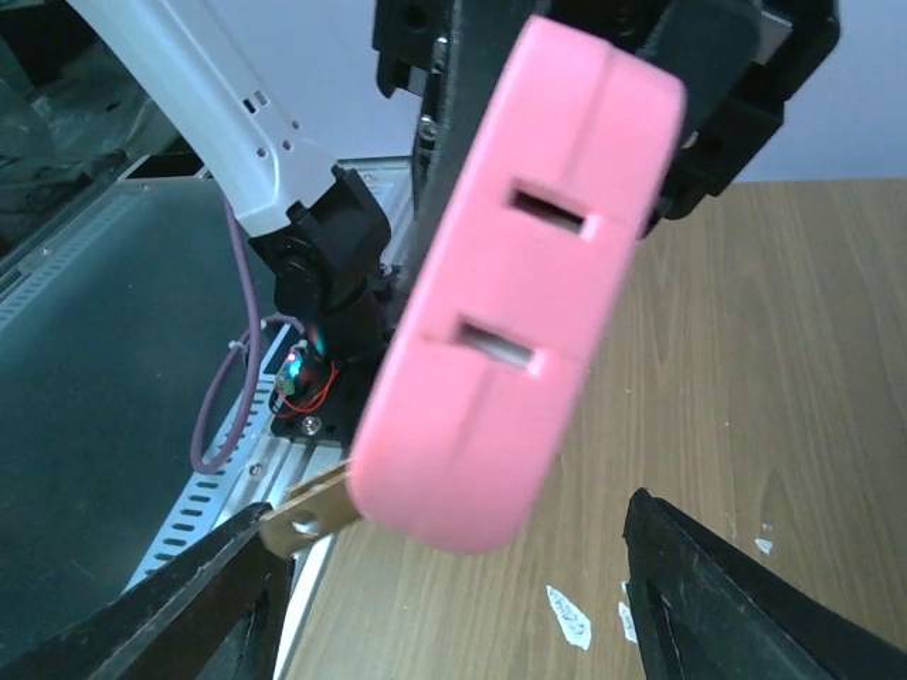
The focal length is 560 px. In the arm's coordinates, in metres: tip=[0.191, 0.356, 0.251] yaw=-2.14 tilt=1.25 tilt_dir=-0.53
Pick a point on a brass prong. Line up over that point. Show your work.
Brass prong: pixel (305, 520)
Spot straight below the gripper: below the picture
Error right in the picture ≈ -0.022 m
Error up in the picture ≈ -0.003 m
Picture right, in the arm's axes = (cos(yaw), sin(yaw)) = (cos(-2.14), sin(-2.14)) = (-0.539, -0.842)
Picture up, in the arm's axes = (-sin(yaw), cos(yaw)) = (0.842, -0.539)
Move = error right × picture right + error up × picture up = -0.022 × (-0.539, -0.842) + (-0.003) × (0.842, -0.539) = (0.009, 0.020) m
Target = tip + move = (0.191, 0.356) + (0.009, 0.020) = (0.200, 0.376) m
Distance to move = √(0.009² + 0.020²) = 0.022 m
Lined up before the move (within 0.02 m)? 0.022 ≥ 0.02, so no
